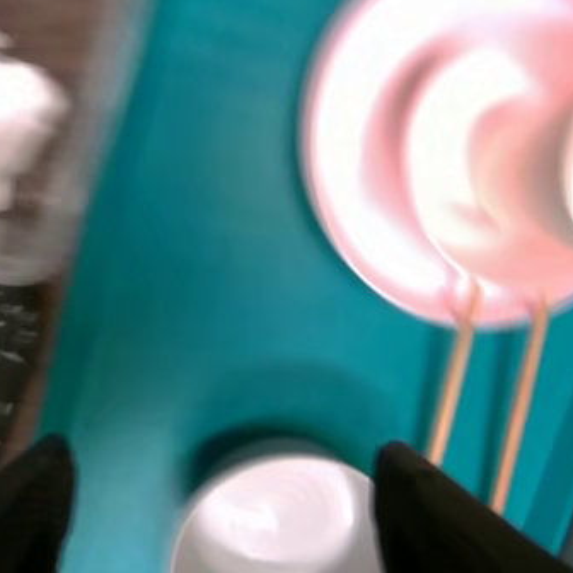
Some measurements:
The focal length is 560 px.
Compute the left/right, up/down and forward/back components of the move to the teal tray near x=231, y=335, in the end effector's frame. 3 mm right, 90 mm down and 179 mm forward
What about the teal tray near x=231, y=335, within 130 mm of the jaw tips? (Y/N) N
